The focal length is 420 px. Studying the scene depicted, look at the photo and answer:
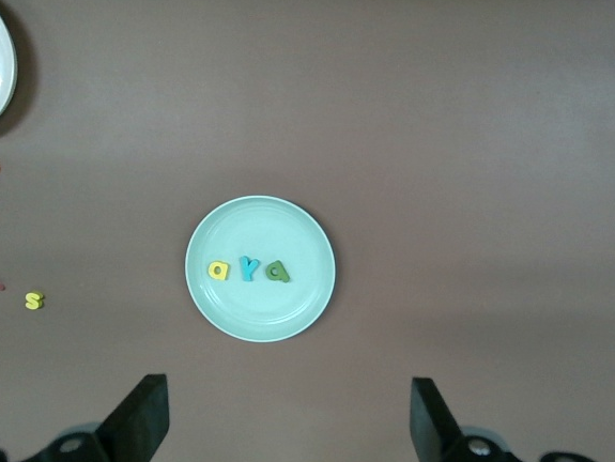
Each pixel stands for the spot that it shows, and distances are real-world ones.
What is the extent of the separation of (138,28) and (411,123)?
37.0cm

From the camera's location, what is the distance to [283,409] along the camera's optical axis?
0.599 meters

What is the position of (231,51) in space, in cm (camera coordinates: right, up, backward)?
(-9.7, 22.8, -53.1)

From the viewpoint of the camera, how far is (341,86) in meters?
0.527

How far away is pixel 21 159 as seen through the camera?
573mm

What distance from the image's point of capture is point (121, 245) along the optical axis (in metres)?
0.581

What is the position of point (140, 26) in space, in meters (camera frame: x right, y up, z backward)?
(-0.213, 0.262, -0.535)

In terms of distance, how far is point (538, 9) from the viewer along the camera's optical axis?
19.54 inches

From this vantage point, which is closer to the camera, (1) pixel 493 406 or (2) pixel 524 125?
(2) pixel 524 125

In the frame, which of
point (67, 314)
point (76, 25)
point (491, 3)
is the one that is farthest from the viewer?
point (67, 314)

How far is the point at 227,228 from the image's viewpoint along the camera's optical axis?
559 millimetres

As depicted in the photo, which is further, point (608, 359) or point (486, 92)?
point (608, 359)

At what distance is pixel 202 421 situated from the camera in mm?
613

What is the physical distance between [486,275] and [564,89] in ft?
0.835

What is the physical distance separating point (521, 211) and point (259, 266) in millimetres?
355

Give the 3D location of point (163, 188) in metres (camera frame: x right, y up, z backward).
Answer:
(-0.195, 0.057, -0.564)

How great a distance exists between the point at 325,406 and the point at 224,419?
0.500ft

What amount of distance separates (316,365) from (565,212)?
394 mm

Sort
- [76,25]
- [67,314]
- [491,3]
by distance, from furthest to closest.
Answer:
[67,314] > [76,25] > [491,3]

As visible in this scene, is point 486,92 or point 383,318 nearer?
point 486,92

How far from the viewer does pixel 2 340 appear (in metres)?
0.616

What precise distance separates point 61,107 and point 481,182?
0.564m

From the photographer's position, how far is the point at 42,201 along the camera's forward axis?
580 millimetres
